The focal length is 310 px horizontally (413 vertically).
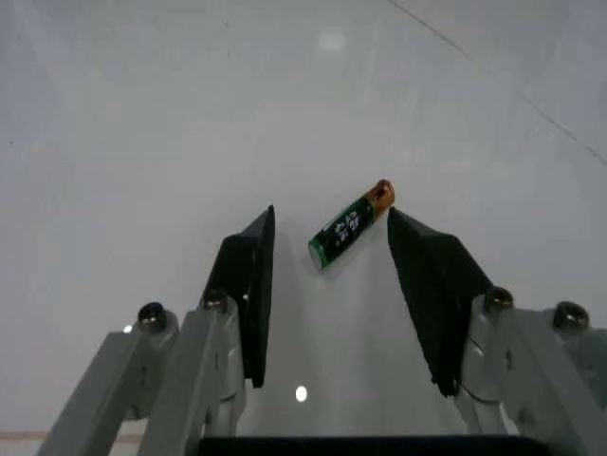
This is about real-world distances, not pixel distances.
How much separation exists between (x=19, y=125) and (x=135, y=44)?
0.293 ft

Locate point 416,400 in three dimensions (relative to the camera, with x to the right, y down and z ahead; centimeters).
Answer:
(4.0, 4.4, 10.4)

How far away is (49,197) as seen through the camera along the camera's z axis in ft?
0.52

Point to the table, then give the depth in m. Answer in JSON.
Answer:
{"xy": [142, 114], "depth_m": 0.191}

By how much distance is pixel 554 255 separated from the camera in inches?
5.06

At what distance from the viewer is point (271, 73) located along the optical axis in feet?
0.68

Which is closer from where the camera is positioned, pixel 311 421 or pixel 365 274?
pixel 311 421

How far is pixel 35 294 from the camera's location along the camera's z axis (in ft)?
0.43

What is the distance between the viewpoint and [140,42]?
0.781 feet

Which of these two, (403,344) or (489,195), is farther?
(489,195)

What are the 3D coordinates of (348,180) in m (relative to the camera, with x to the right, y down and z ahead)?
(0.024, -0.019, 0.155)

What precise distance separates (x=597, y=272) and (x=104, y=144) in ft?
0.81

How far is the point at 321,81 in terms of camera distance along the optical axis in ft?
0.66

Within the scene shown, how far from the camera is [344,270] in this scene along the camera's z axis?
0.13 metres

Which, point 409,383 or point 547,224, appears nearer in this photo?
point 409,383

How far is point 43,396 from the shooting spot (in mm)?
109

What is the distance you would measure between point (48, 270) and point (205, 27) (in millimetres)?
178

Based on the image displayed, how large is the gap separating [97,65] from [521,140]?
0.923 feet
